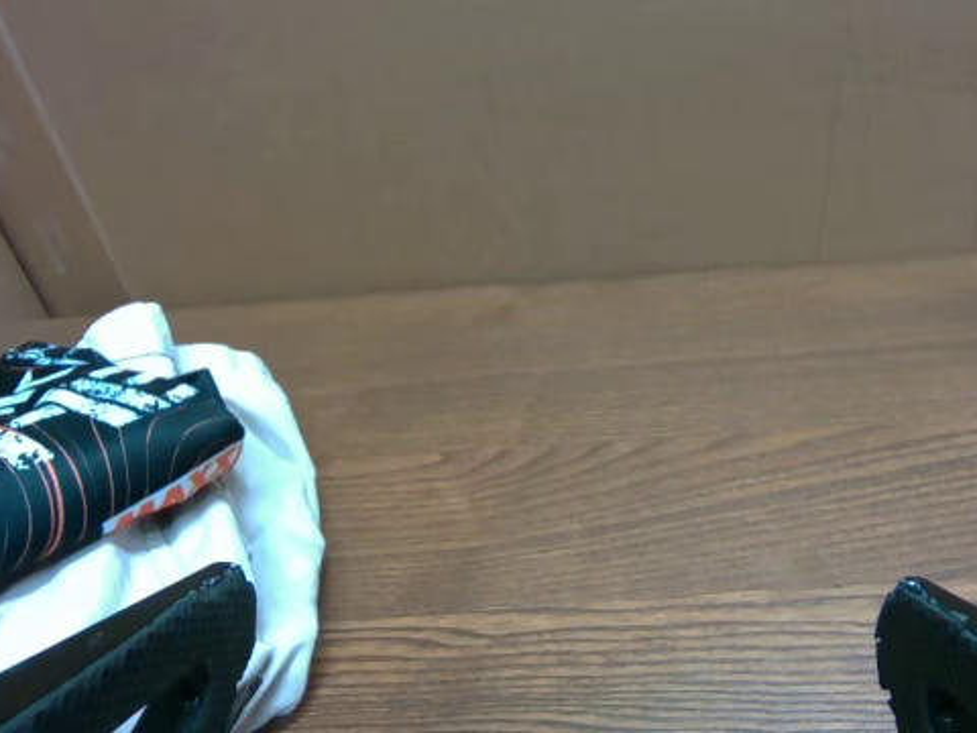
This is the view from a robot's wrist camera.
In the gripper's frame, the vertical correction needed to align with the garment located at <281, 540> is 136 mm down.
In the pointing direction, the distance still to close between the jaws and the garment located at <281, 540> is 170 mm.
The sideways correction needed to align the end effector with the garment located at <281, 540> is 135 mm to the left.
